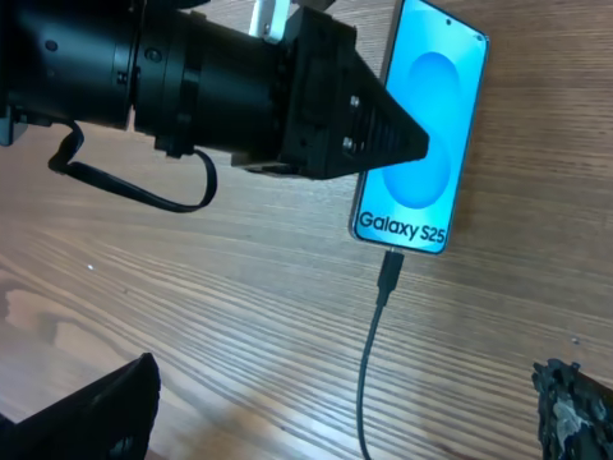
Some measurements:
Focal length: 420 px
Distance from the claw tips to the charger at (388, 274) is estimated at 0.201 m.
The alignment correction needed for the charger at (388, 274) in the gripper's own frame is 0.026 m to the right and 0.080 m down.
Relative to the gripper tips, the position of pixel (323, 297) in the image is higher.
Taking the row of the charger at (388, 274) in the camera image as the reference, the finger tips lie below it.
